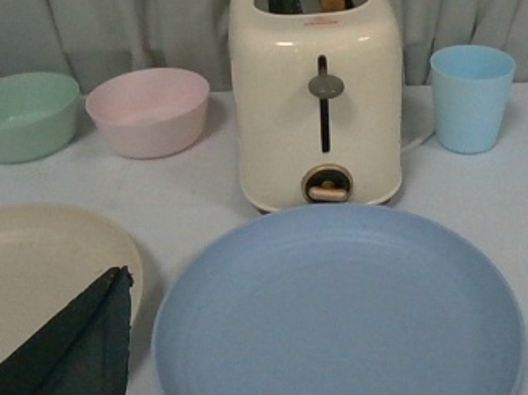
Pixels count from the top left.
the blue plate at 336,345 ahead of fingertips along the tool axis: 0.21 meters
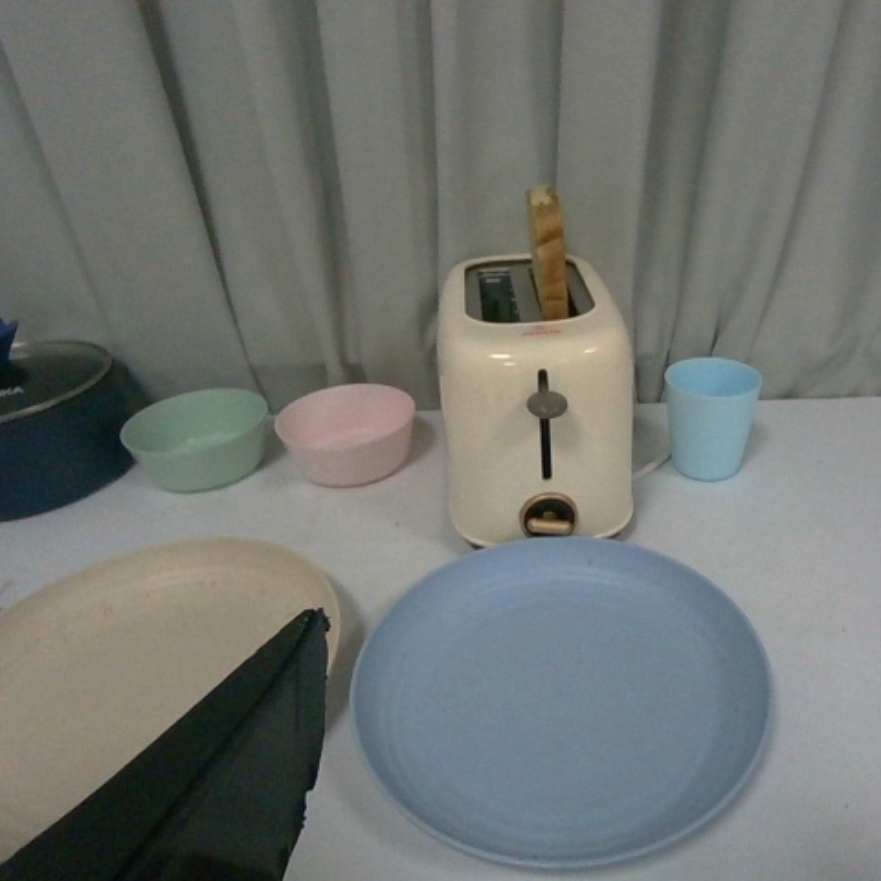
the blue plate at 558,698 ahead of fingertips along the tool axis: 0.21 meters
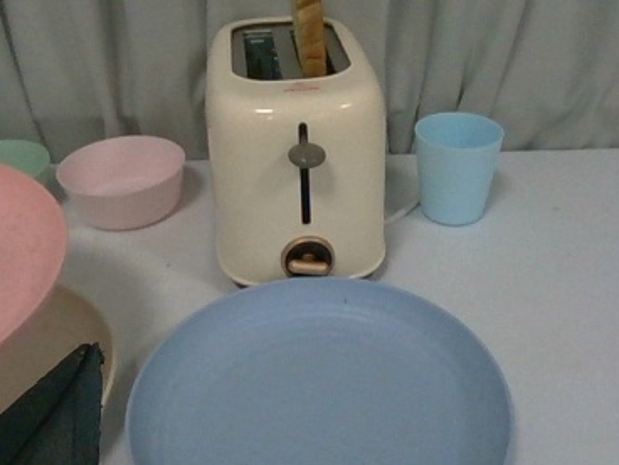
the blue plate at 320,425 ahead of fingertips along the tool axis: 0.21 meters
